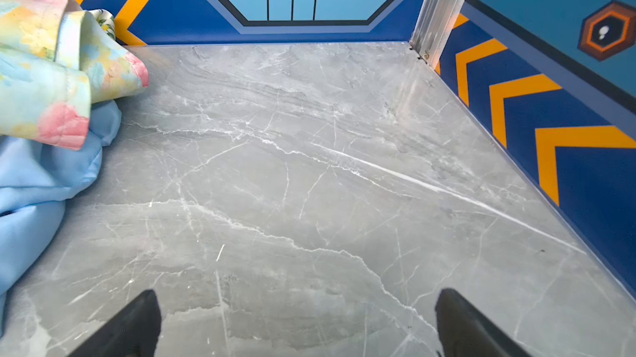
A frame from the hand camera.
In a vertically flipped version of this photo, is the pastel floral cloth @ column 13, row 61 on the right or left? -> left
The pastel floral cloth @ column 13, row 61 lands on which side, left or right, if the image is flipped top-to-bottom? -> left
